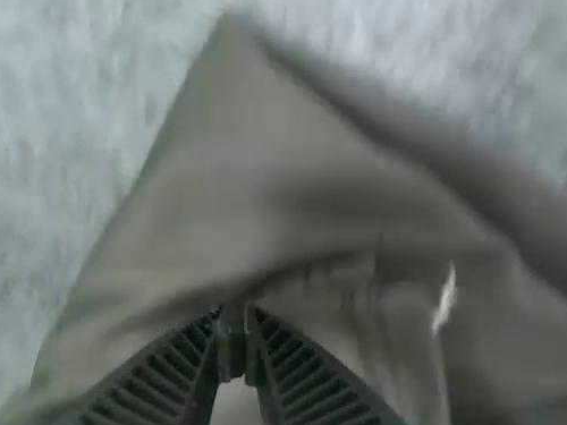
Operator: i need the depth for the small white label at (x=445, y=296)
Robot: 14.8 centimetres.
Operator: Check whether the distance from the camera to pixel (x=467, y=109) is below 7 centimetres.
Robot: No.
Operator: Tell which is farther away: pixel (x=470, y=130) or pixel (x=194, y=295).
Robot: Pixel (x=470, y=130).
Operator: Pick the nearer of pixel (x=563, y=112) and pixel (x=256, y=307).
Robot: Pixel (x=256, y=307).
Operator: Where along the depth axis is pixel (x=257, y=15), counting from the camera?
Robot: 15.2 centimetres.
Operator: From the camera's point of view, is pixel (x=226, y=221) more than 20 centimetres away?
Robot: No.
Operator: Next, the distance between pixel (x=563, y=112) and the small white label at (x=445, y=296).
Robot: 6.8 centimetres.
